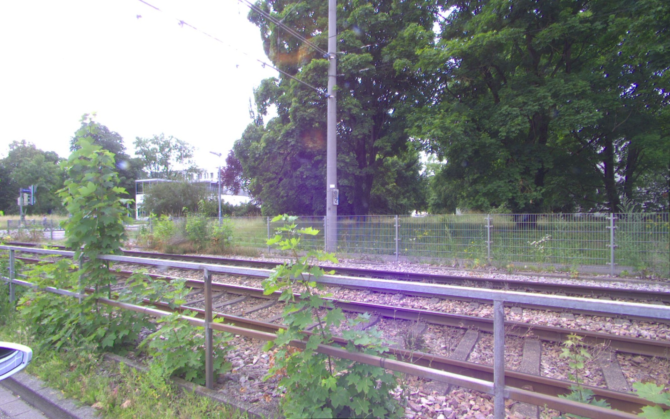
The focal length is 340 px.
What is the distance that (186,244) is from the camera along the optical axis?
1415 centimetres

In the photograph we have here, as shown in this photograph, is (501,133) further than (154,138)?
No

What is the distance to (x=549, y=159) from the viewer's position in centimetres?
1238

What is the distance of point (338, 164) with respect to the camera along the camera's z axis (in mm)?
14755

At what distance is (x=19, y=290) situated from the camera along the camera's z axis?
5221 mm

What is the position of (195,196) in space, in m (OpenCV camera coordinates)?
(-11.21, -1.50, 27.41)

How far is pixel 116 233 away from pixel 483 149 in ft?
38.3

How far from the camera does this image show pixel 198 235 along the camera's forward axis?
14.2 meters

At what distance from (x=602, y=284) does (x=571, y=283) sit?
674mm

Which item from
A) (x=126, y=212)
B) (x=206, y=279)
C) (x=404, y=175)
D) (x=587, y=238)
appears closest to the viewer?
(x=126, y=212)

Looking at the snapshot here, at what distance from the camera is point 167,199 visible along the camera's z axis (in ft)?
81.3

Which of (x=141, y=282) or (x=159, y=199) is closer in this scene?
(x=141, y=282)

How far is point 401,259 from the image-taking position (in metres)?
10.3

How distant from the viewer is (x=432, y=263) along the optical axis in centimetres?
976

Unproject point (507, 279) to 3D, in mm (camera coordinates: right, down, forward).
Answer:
(3978, 1411, 7917)

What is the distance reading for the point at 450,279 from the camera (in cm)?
748

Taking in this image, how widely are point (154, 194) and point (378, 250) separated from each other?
19.9 m

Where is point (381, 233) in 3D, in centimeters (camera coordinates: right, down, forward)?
(197, 71, 1466)

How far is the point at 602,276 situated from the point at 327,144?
32.2 feet

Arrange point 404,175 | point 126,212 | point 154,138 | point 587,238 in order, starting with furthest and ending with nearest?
point 154,138
point 404,175
point 587,238
point 126,212

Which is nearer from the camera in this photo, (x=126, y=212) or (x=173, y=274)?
(x=126, y=212)

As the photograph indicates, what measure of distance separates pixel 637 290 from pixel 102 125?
918 centimetres

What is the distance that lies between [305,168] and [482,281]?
10.0m
